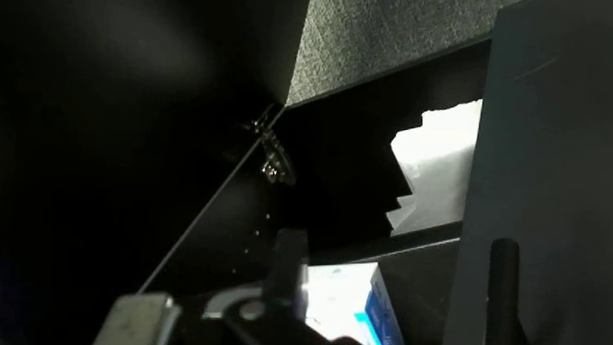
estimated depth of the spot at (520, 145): 38.7cm
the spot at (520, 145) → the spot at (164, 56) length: 25.8cm
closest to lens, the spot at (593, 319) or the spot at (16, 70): the spot at (593, 319)
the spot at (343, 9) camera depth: 86.8cm
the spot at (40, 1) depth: 28.2cm
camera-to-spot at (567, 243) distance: 27.9cm
